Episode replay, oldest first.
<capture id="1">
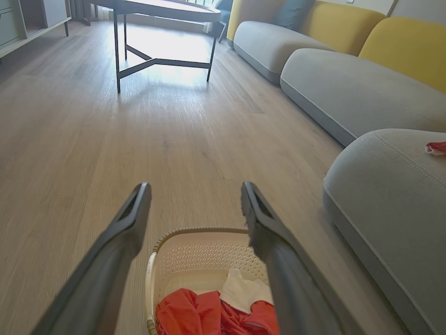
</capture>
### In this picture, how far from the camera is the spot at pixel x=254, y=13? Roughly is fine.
About 2503 mm.

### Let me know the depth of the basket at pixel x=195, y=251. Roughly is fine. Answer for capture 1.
About 523 mm.

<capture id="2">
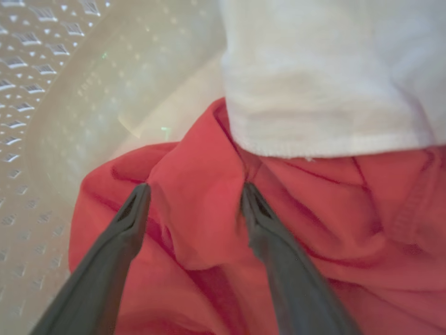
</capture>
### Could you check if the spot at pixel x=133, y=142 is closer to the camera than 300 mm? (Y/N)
Y.

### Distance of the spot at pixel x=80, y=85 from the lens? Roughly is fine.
About 114 mm.

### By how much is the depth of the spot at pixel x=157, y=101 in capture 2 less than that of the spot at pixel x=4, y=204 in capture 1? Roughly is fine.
462 mm.

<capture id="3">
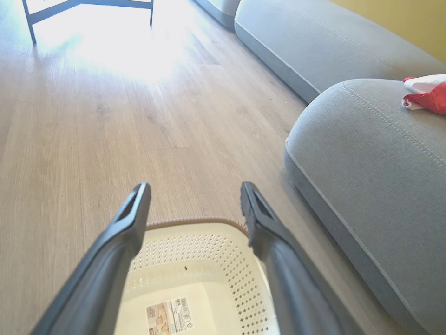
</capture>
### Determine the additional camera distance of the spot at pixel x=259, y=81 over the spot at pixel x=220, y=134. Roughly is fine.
About 384 mm.

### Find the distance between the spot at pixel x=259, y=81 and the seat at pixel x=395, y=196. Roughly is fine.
About 940 mm.

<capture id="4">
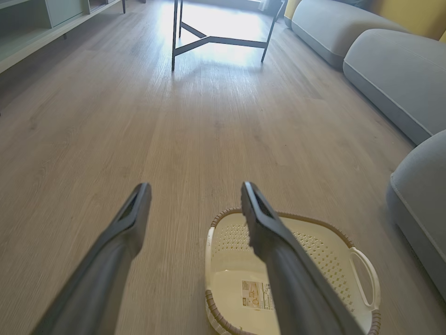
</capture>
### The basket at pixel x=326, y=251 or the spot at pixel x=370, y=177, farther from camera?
The spot at pixel x=370, y=177.

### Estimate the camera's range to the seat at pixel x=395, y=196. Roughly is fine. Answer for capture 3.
About 451 mm.

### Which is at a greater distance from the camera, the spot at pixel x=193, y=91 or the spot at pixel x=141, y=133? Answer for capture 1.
The spot at pixel x=193, y=91.

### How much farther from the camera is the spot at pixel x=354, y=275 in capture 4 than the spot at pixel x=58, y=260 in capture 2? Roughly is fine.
314 mm.

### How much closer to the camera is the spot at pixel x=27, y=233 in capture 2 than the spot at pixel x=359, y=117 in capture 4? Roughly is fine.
1121 mm.

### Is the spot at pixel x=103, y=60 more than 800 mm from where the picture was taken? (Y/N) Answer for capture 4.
Y.

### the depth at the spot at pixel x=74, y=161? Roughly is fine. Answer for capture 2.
About 138 mm.

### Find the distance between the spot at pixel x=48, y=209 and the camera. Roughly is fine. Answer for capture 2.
About 140 mm.

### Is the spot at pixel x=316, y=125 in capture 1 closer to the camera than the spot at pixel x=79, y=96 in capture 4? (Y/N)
N.

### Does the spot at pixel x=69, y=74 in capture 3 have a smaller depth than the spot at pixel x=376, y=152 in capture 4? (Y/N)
Y.

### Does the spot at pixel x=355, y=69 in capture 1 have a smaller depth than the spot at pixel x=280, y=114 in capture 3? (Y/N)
N.

